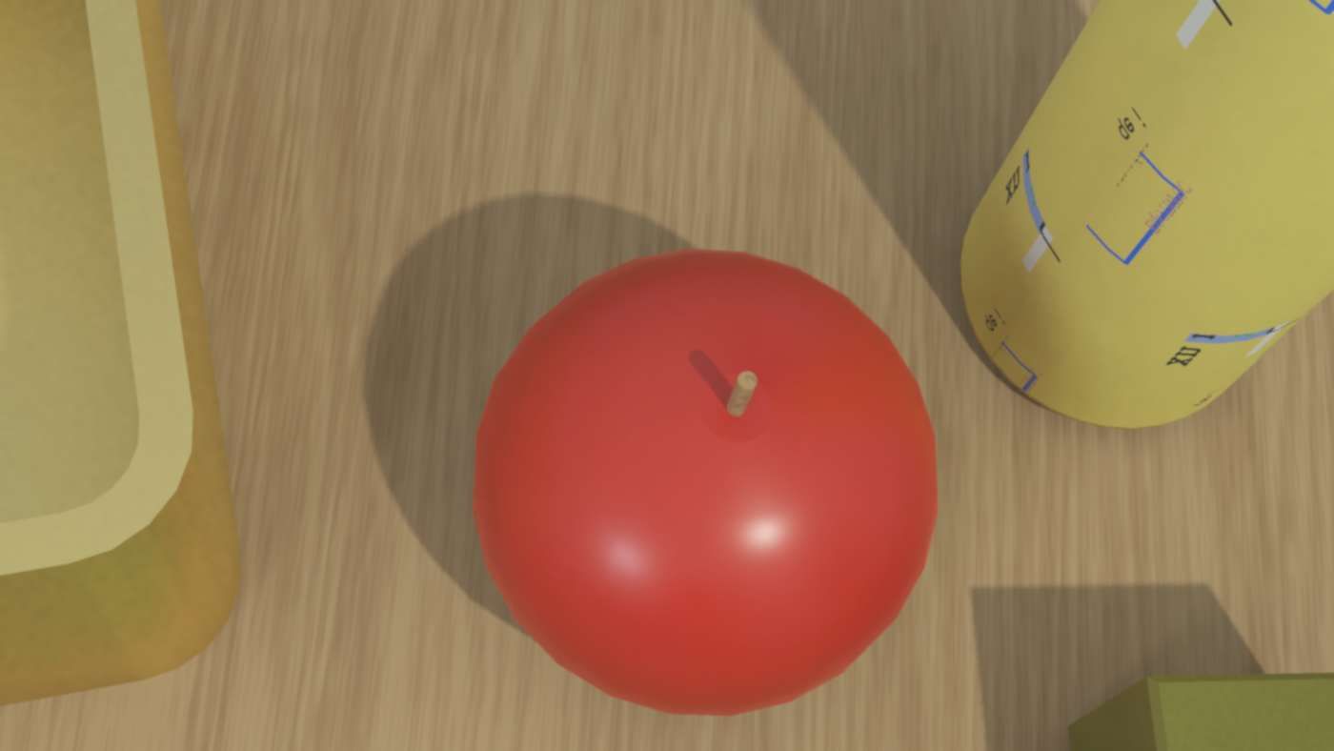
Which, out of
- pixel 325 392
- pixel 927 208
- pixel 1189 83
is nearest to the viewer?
pixel 1189 83

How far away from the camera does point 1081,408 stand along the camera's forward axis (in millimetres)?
322

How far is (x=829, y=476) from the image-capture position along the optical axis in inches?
10.16

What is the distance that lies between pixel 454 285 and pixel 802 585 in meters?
0.098

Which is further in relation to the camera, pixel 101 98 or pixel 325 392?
pixel 325 392

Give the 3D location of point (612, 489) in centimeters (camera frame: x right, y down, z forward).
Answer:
(-0.7, 1.5, 25.6)

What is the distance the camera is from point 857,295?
1.101 ft

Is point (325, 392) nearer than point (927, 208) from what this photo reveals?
Yes

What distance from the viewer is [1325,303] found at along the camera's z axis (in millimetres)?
346

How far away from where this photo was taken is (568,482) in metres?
0.259

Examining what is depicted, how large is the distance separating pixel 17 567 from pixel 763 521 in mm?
94

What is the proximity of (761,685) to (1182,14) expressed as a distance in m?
0.105

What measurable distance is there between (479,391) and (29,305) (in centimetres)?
7.4

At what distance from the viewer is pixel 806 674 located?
26.9 centimetres

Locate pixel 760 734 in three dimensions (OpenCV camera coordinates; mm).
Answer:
(15, 57, 306)

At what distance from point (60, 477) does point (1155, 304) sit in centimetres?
17.0

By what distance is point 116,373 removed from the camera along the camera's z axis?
0.312 metres

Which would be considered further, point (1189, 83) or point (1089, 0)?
point (1089, 0)

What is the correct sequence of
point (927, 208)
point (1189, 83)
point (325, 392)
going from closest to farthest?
point (1189, 83)
point (325, 392)
point (927, 208)

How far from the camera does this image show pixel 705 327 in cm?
26.3

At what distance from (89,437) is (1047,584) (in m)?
0.157

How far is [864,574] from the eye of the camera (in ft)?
0.862

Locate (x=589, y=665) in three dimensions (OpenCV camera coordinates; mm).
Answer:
(-11, 40, 270)
